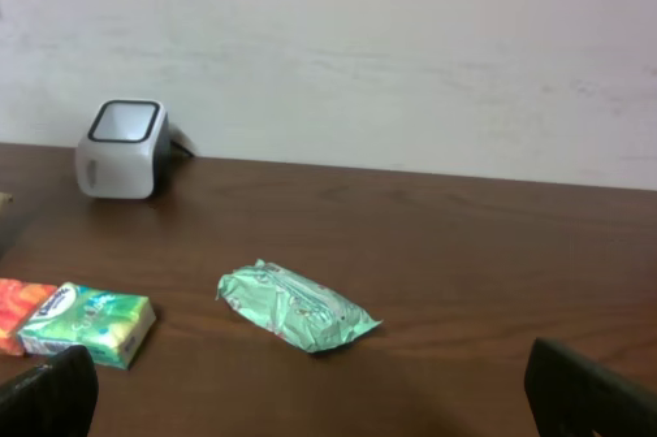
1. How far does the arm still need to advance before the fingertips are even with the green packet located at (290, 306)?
approximately 0.184 metres
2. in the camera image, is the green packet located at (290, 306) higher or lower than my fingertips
higher
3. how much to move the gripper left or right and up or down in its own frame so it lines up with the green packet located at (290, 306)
0.010 metres to the left, 0.108 metres down
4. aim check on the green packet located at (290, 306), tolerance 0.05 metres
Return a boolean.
false
